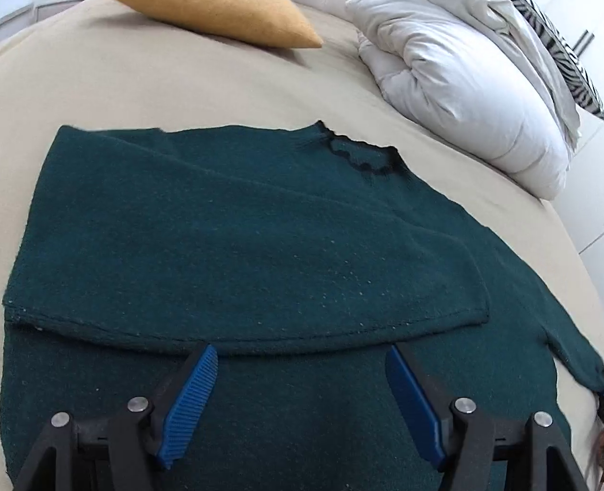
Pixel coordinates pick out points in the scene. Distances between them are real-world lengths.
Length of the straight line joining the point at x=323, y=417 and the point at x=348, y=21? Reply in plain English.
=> The point at x=323, y=417 and the point at x=348, y=21 are 165.7 cm apart.
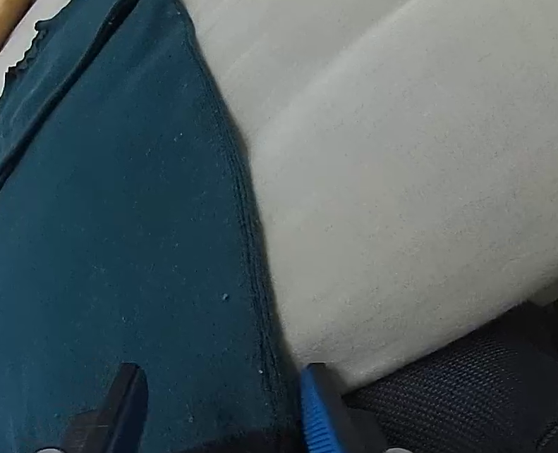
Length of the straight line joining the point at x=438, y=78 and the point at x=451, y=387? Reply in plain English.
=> The point at x=438, y=78 and the point at x=451, y=387 are 11.1 cm apart.
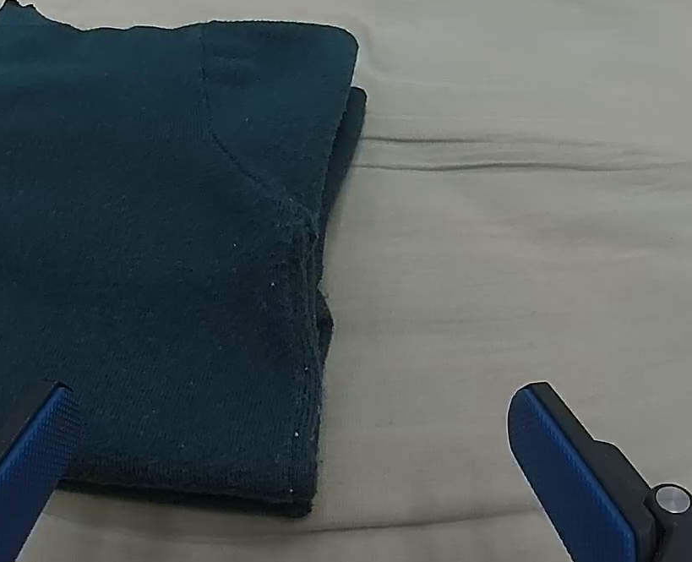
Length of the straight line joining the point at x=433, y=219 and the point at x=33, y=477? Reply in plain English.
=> The point at x=433, y=219 and the point at x=33, y=477 are 17.8 cm apart.
